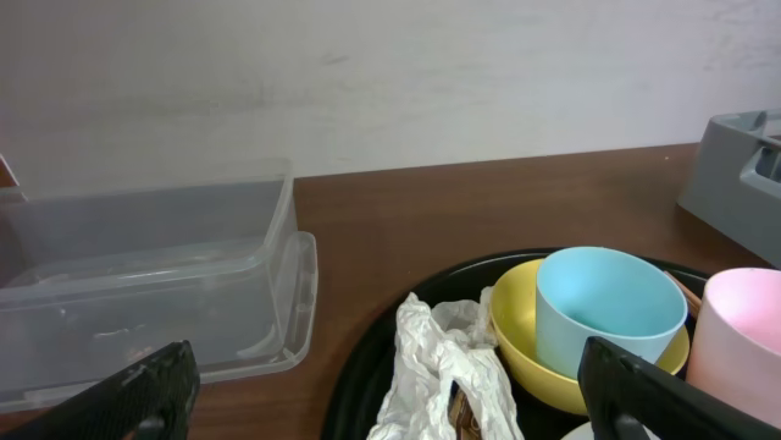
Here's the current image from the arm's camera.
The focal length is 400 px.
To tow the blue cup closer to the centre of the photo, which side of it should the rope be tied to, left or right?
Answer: left
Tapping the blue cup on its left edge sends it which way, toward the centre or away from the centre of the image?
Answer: away from the centre
